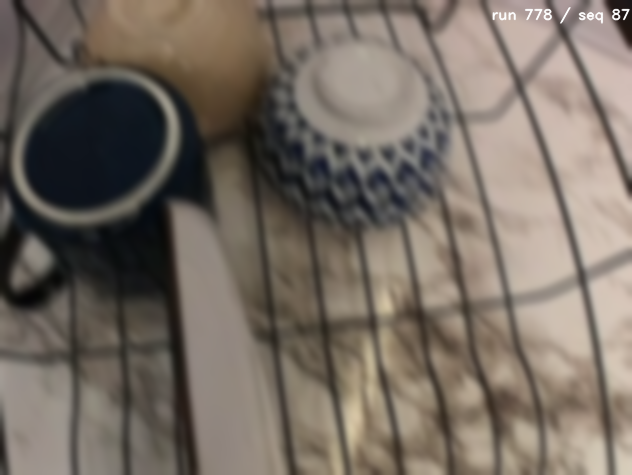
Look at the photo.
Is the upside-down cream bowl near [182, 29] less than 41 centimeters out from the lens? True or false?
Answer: True.
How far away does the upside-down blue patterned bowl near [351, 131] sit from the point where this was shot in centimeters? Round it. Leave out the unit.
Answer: 23
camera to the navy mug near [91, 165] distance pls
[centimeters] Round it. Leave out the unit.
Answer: 17
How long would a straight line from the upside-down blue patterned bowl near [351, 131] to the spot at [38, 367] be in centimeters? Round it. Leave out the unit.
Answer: 22
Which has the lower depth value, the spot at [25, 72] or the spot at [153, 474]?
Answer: spot at [153, 474]
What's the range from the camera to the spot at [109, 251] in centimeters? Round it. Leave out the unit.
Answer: 18
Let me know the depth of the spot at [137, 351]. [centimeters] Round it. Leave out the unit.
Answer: 26
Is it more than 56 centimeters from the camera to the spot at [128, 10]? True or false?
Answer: False.
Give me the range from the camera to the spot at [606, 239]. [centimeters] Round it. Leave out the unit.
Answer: 31
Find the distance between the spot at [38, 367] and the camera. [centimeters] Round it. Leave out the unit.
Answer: 25
